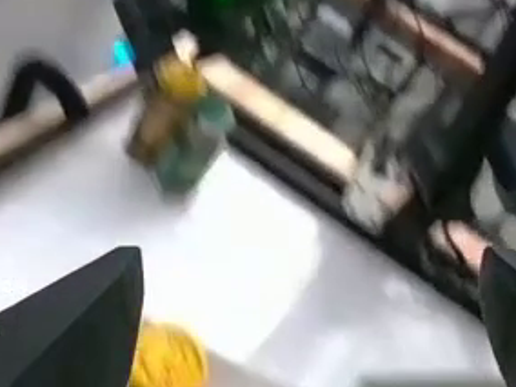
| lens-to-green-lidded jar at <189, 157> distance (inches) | 23 |
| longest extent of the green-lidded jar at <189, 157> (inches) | 4 |
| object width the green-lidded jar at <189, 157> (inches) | 2 |
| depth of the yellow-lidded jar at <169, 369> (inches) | 13 |
